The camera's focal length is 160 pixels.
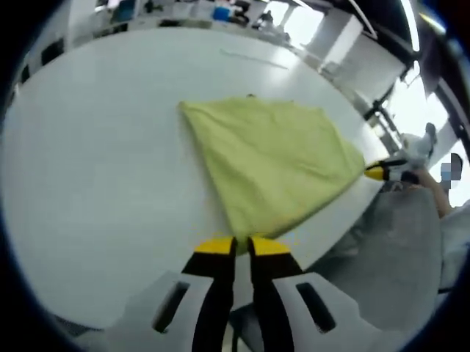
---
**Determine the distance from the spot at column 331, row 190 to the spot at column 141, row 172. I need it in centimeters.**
~25.7cm

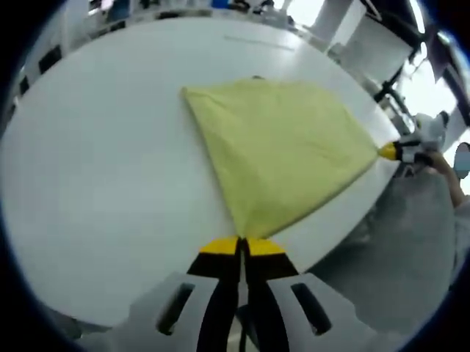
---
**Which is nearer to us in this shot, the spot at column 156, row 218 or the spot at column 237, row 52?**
The spot at column 156, row 218, by the look of it.

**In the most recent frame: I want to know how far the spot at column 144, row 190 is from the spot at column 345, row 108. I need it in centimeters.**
About 42.4cm, straight-line.

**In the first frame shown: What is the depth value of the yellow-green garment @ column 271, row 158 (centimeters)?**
Depth: 20.5cm.

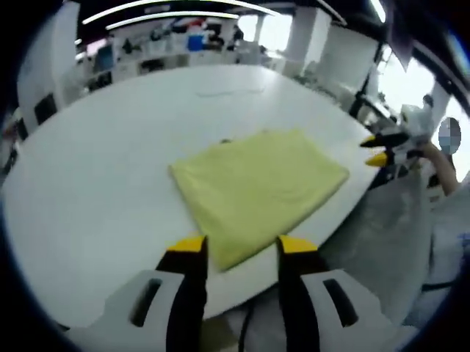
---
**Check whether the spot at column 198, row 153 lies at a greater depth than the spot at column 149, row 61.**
No

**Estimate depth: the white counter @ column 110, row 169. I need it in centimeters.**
Looks like 25.1cm.

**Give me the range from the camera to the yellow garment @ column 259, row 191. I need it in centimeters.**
27.4cm or so.

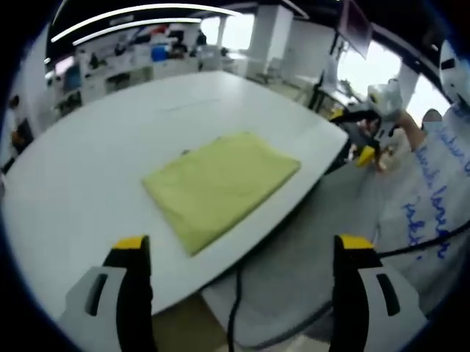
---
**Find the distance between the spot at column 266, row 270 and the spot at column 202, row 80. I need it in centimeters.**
About 109.8cm.

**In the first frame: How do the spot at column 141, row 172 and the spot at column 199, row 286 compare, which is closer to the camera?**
The spot at column 199, row 286.

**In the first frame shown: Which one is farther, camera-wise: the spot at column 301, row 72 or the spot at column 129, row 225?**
The spot at column 301, row 72 is more distant.

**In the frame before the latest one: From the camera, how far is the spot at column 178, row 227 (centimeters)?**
The camera is 21.1cm from the spot at column 178, row 227.

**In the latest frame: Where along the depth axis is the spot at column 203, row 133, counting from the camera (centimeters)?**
I'd say 47.1cm.

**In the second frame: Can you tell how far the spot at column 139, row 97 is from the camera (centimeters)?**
Somewhere near 17.0cm.

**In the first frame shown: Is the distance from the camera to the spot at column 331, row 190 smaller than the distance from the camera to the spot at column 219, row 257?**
No

